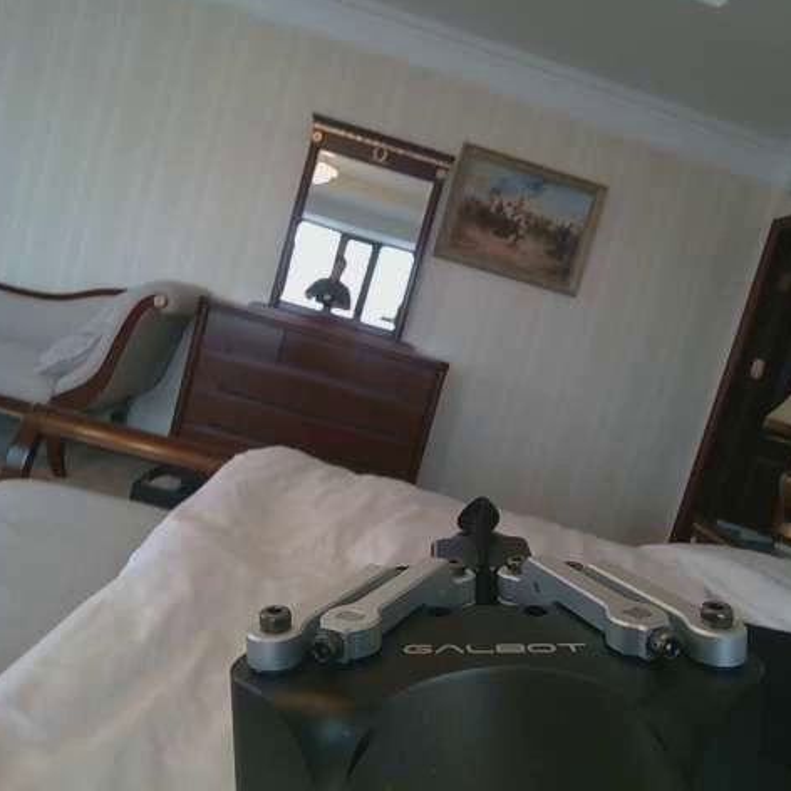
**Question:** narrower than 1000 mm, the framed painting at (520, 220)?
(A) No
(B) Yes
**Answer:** B

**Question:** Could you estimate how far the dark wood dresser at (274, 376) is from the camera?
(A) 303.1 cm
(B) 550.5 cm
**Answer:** A

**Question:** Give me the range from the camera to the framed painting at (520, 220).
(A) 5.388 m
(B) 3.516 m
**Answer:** B

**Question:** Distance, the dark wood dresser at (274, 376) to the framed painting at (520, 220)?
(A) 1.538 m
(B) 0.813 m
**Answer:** A

